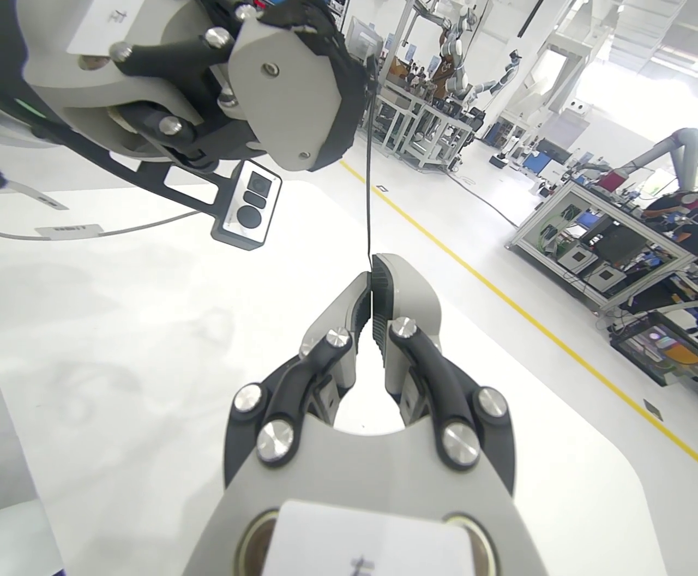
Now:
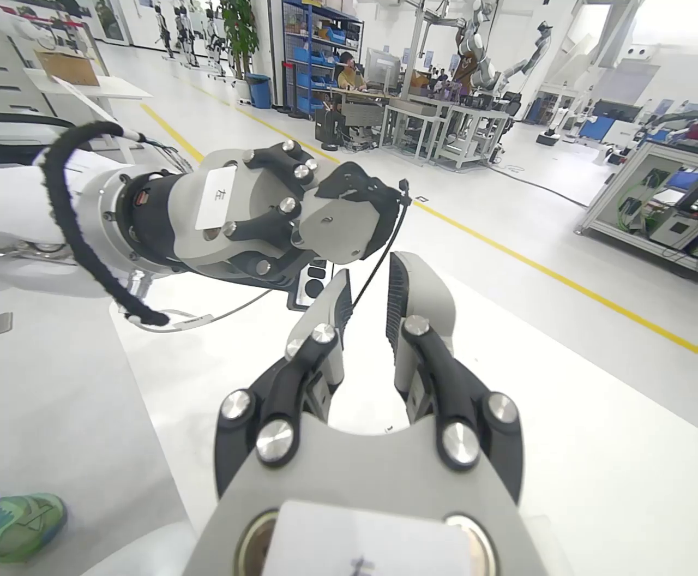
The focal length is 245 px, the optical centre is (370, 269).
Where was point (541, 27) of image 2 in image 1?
[512, 54]
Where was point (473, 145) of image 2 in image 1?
[436, 148]
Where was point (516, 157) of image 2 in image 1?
[470, 170]
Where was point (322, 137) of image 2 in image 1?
hidden
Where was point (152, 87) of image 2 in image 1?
out of view
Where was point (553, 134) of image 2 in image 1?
[503, 158]
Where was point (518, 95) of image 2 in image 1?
[482, 113]
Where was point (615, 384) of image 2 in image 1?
[520, 368]
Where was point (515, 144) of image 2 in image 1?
[471, 158]
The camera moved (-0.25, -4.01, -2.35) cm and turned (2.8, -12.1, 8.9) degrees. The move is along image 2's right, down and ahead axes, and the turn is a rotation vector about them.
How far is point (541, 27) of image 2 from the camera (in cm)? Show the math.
Match in image 1: (512, 54)
Lens distortion: small
Without the rotation = (512, 54) rotated by (-2.8, 12.1, -8.9) degrees = (542, 21)
Shift in y = 21 − 27 = -6 px, too small to triangulate
Depth ≈ 325.9 cm
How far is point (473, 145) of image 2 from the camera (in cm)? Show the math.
Match in image 1: (436, 148)
Lens distortion: small
Without the rotation = (436, 148) rotated by (-2.8, 12.1, -8.9) degrees = (473, 141)
Shift in y = 141 − 145 = -4 px, too small to triangulate
Depth ≈ 382.3 cm
